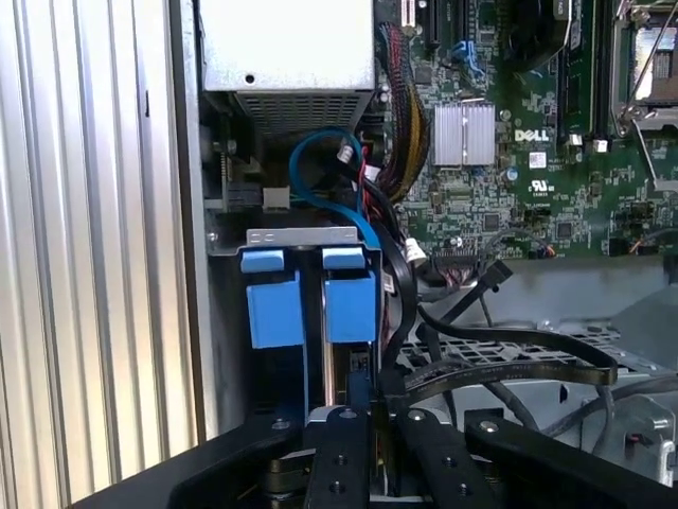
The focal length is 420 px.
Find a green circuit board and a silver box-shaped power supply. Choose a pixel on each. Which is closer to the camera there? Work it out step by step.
Green circuit board: at (458, 206), depth: about 30.9 cm
Silver box-shaped power supply: at (295, 58), depth: about 15.1 cm
Depths: 15.1 < 30.9
Closer to the camera: silver box-shaped power supply
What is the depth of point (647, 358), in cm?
26.7
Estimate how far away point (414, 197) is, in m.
0.31
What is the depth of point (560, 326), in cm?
34.1
